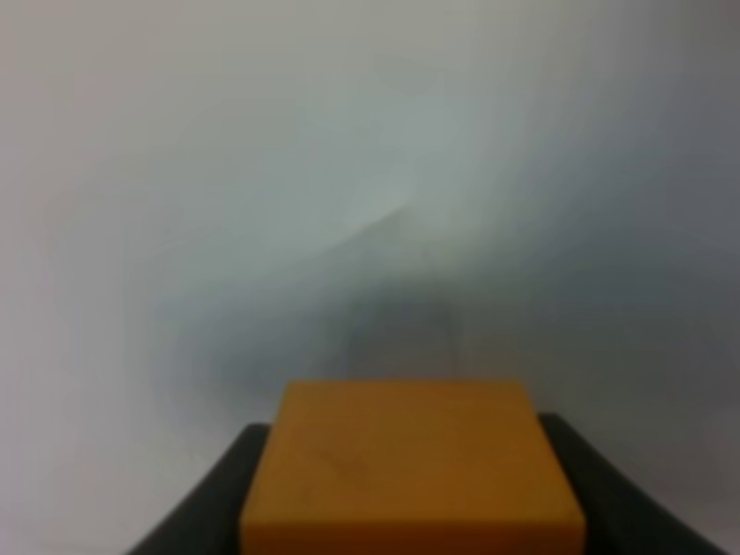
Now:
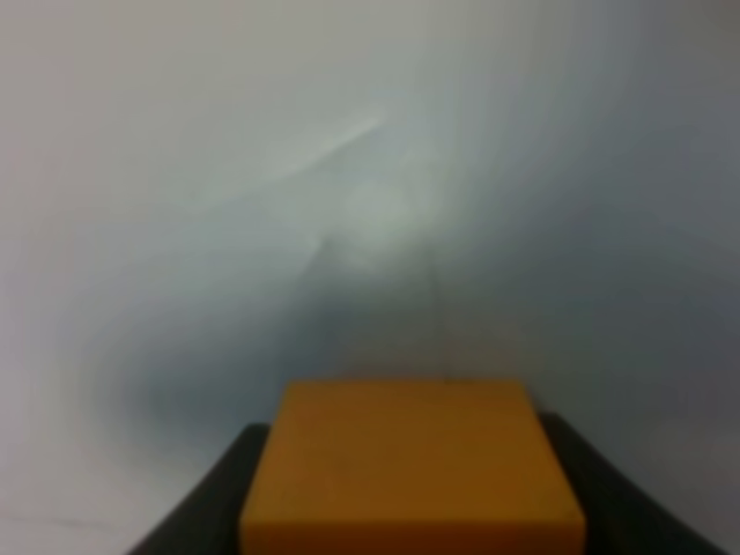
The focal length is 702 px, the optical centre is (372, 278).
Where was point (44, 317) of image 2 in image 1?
[113, 370]
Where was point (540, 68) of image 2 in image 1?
[534, 161]
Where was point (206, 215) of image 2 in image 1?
[252, 283]
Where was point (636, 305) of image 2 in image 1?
[625, 362]
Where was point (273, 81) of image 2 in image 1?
[309, 172]
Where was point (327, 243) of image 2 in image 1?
[356, 307]
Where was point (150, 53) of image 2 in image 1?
[208, 150]
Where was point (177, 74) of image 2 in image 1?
[230, 167]
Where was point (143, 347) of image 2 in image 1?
[198, 397]
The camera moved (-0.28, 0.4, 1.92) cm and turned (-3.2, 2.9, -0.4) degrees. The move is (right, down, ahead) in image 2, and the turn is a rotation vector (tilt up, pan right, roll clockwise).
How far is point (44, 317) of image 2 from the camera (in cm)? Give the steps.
In image 1: (113, 370)
Lens distortion: small
Without the rotation = (113, 370) rotated by (3.2, -2.9, 0.4) degrees = (73, 330)
Shift in x = 73 - 44 = 29 px
Pixels from centre = 73 - 372 = -299 px
Depth = (focal length × move right - pixels from centre × move ahead) / shift = (702 × (-0.28) - (-299) × 1.92) / 29 = (-196.56 - (-574.08)) / 29 = 377.52 / 29 = 13.0 cm
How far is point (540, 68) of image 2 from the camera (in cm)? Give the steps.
In image 1: (534, 161)
Lens distortion: small
Without the rotation = (534, 161) rotated by (3.2, -2.9, 0.4) degrees = (499, 123)
Shift in y = 123 - 68 = 55 px
Pixels from centre = 123 - 278 = -155 px
Depth = (focal length × move down - pixels from centre × move ahead) / shift = (702 × 0.4 - (-155) × 1.92) / 55 = (280.8 - (-297.6)) / 55 = 578.4 / 55 = 10.5 cm
